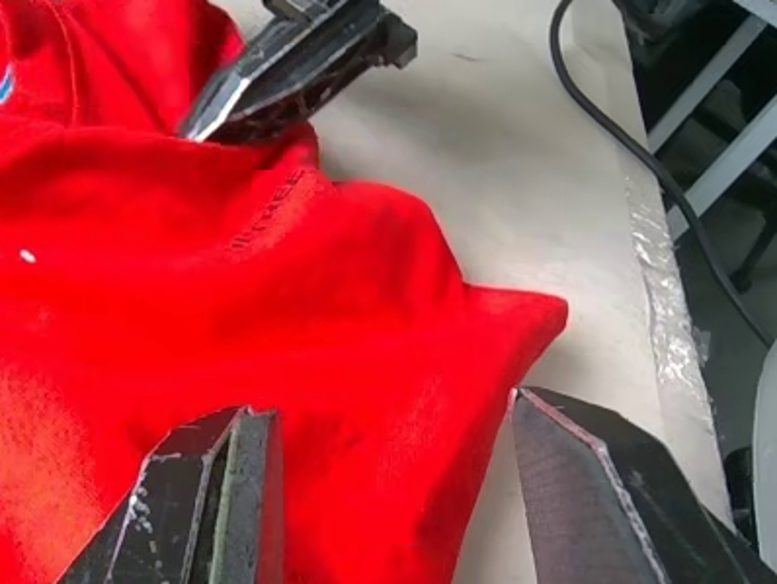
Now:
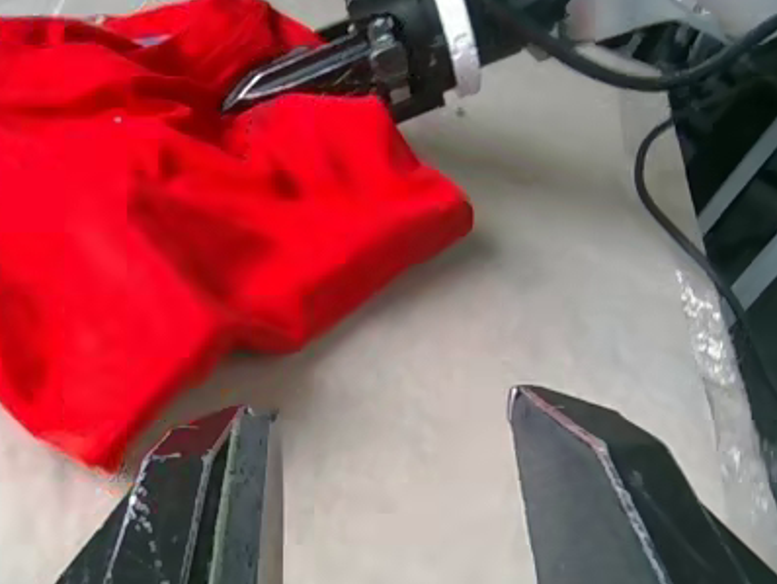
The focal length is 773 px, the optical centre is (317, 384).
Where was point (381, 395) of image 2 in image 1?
hidden
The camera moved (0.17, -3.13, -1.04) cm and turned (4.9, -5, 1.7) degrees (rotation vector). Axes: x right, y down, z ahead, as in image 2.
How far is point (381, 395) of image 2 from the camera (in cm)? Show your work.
Match in image 1: hidden, so can't triangulate
Estimated depth: about 25.2 cm
